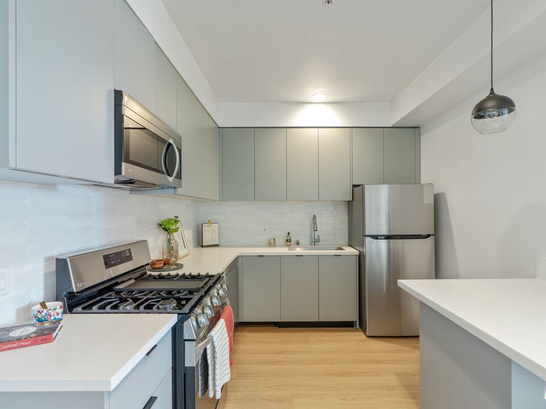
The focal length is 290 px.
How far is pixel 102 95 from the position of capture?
1198mm

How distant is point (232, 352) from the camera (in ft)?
9.04

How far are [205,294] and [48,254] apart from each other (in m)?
0.77

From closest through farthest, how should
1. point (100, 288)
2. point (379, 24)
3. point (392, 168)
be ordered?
point (100, 288), point (379, 24), point (392, 168)

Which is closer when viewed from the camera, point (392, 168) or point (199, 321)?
point (199, 321)

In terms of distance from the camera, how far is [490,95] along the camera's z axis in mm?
1407

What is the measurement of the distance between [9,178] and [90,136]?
0.98 ft

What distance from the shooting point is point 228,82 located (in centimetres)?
294

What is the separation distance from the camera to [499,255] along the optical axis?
7.11 feet

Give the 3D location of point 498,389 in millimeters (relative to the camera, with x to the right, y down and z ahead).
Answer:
(829, 680, 1044)

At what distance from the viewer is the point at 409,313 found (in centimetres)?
299

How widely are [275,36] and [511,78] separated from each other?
172 cm

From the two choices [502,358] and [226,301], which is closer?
[502,358]

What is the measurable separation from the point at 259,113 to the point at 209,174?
1.04m

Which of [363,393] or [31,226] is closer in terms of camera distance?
[31,226]

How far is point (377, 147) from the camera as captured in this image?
3458 millimetres

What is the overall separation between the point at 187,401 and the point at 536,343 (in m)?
1.40

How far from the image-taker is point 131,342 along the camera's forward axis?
101 cm

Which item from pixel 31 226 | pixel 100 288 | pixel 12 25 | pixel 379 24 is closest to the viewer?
pixel 12 25

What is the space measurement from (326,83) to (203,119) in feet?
4.16

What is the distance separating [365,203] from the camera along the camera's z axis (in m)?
3.02

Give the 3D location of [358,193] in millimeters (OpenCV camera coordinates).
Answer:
(954, -124, 3218)

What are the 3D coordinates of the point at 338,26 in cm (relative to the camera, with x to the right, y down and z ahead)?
(46, -123, 201)
